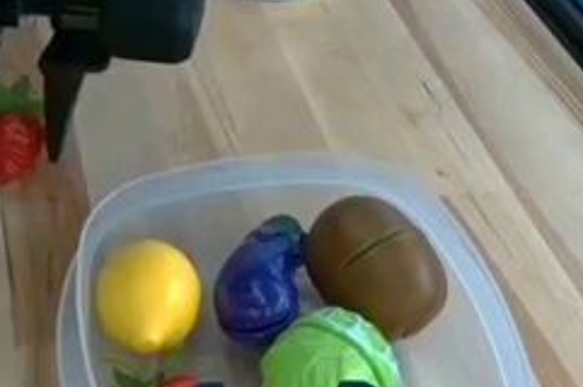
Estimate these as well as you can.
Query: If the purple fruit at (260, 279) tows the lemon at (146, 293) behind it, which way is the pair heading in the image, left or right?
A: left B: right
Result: B
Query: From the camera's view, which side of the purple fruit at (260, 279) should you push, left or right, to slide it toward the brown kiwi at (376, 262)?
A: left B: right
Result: A
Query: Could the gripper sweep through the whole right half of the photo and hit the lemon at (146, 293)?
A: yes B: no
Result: B
